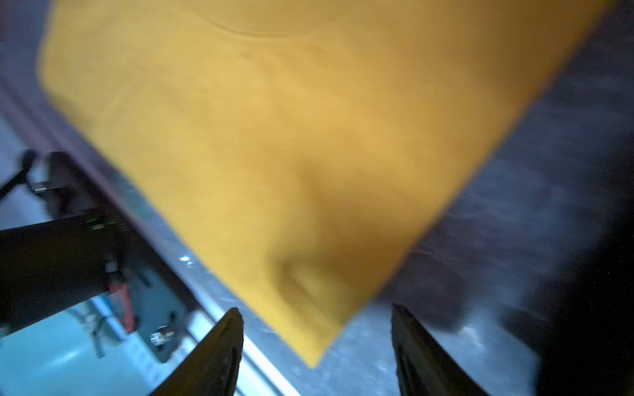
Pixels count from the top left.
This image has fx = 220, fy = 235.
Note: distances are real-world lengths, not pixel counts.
Between the spot at x=220, y=97 and the spot at x=67, y=149, what's the distance? Reply in plain English.
=> I'd say 20.0 centimeters.
Between the spot at x=351, y=61 and the spot at x=241, y=162, what's the distance? Reply in plain English.
=> I'd say 7.0 centimeters.
Between the spot at x=483, y=248 and the spot at x=481, y=336, what's the distance? Reply in plain English.
=> I'd say 3.7 centimeters.
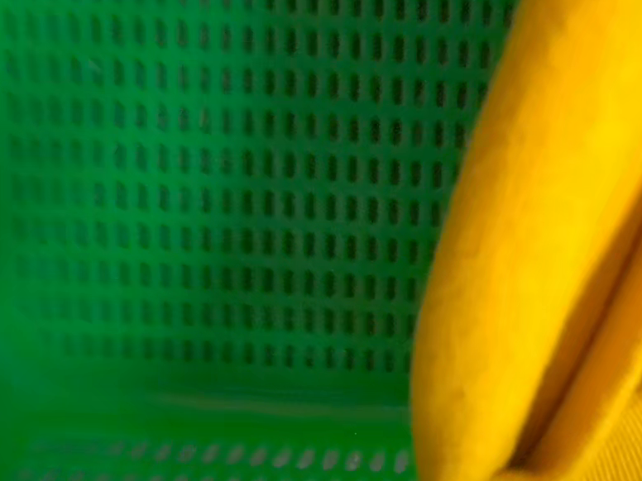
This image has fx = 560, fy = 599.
Between the spot at x=397, y=218 and the spot at x=101, y=386, what's the distance? Reply in plain English.
=> I'd say 11.6 centimeters.
Between the spot at x=160, y=103 and the spot at x=57, y=230, what's the distance? Reply in plain English.
=> I'd say 5.4 centimeters.
Between the spot at x=209, y=73 and the spot at x=40, y=386, what's the distance? Reply in plain English.
=> I'd say 11.6 centimeters.
